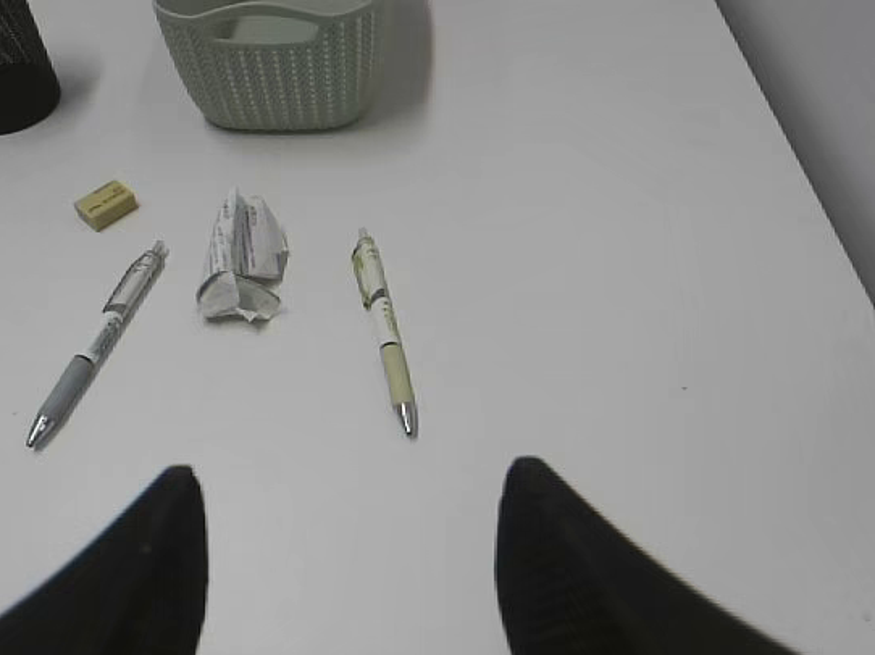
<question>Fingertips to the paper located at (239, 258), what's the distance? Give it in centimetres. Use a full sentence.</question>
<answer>The Euclidean distance from the gripper fingertips to the paper located at (239, 258) is 33.2cm.</answer>
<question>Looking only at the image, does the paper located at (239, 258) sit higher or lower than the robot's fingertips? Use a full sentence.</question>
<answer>In the image, the paper located at (239, 258) appears higher than the robot's fingertips.</answer>
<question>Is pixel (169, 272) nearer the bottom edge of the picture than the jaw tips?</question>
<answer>No.</answer>
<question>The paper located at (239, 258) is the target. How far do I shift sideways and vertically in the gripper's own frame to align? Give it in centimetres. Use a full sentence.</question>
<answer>The sideways and vertical offset from the gripper's axis to the paper located at (239, 258) is 5.7cm to the left and 5.8cm down.</answer>
